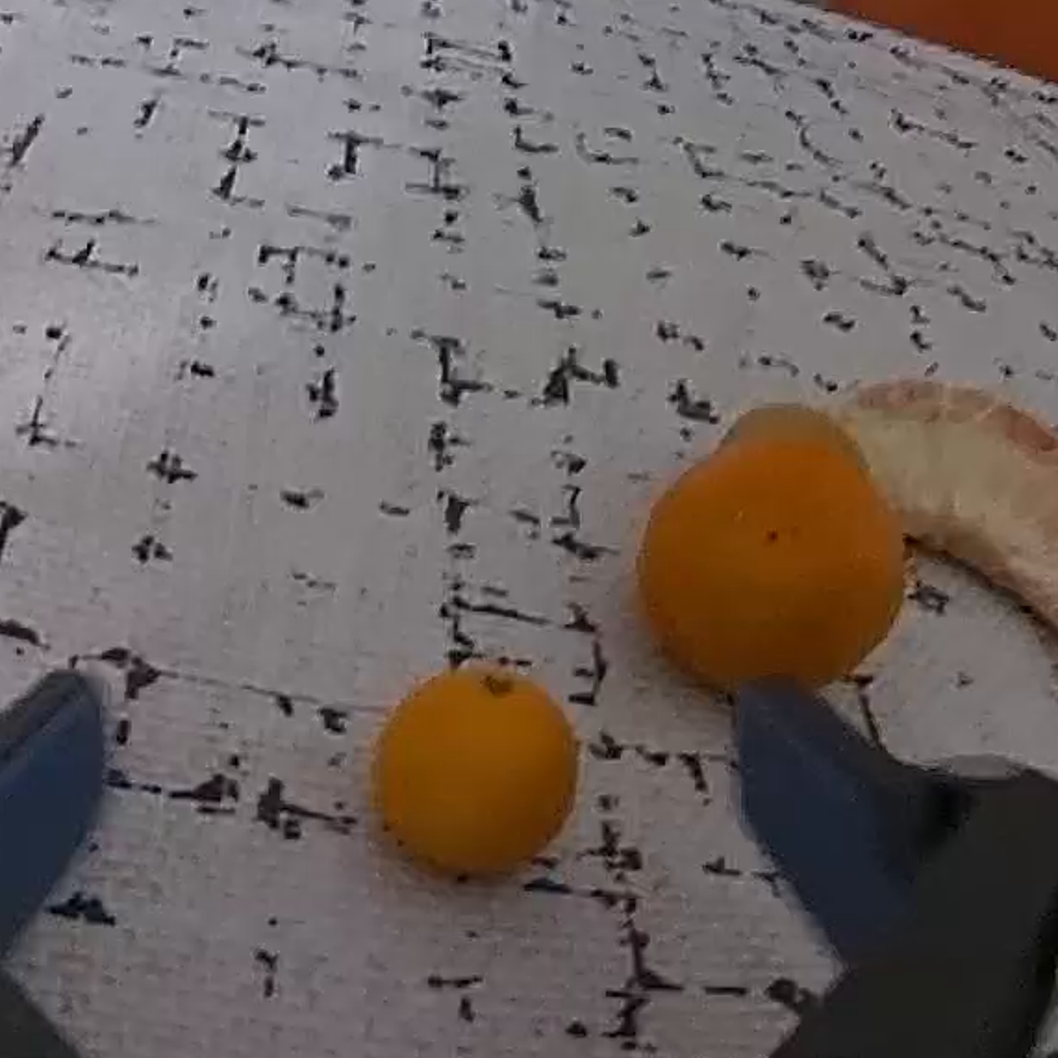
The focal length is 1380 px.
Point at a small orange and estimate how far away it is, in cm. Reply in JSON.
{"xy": [473, 768], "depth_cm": 15.5}
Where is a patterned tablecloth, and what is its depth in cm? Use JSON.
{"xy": [71, 286], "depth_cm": 23.6}
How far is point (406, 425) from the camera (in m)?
0.23
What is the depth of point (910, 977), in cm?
7.0
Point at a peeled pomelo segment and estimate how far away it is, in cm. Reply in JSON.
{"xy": [1034, 541], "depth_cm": 23.1}
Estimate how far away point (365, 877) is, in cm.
15.9
